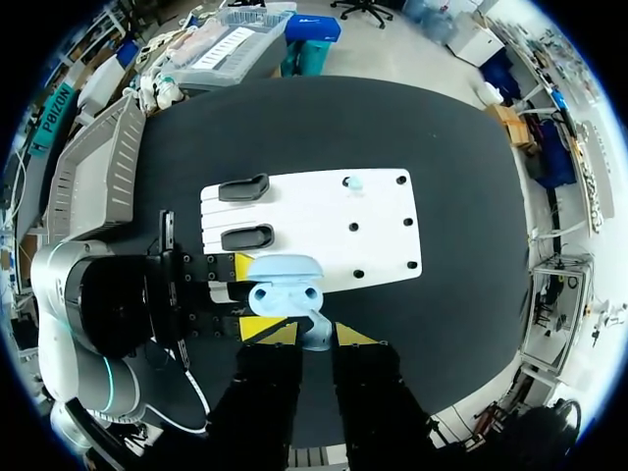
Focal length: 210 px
The camera is separated from the spot at pixel 179,369 by 0.25 m.
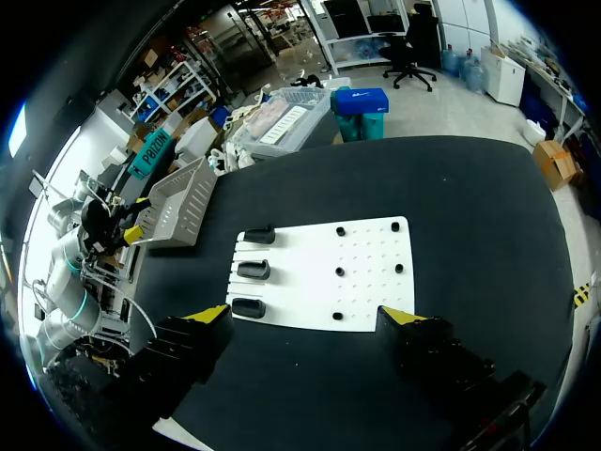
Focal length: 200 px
The camera is separated from the white board at 366,283 by 0.25 m.
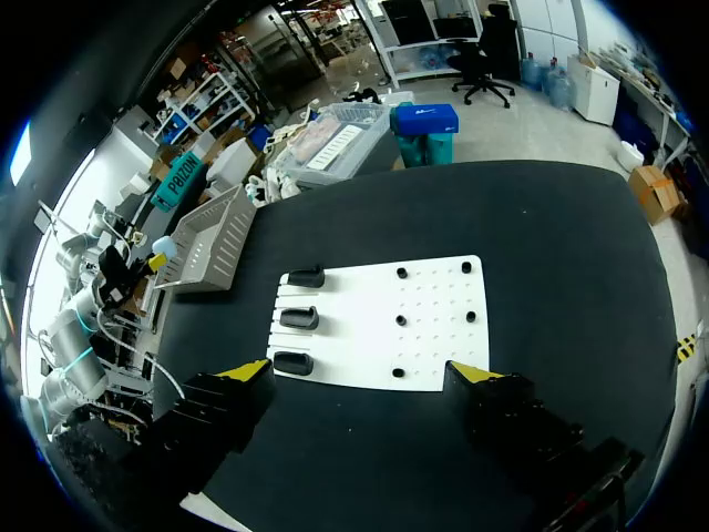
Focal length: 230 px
The camera is separated from the box at 214,252 by 0.39 m.
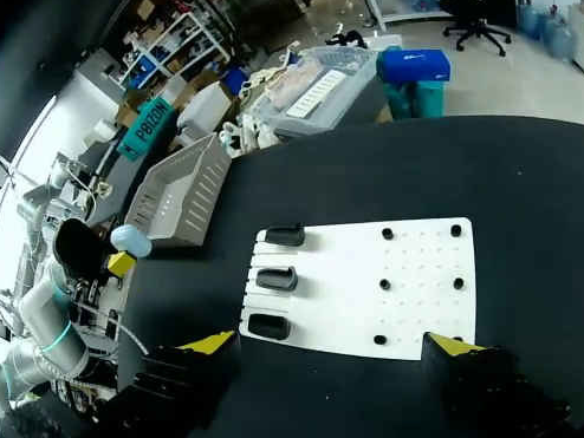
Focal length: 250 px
The camera is separated from the board at 421,291 by 0.23 m.
